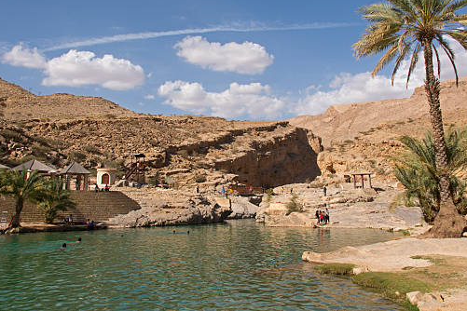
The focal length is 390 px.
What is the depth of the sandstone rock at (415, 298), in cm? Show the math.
Opposite edges: (405, 295), (423, 295)
Real size ≈ 31.1 cm
Size in pixels = 423 - 405 = 18 px
Distance from the camera = focal length · real size / size in pixels = 390 · 31.1 / 18 = 673.8 cm
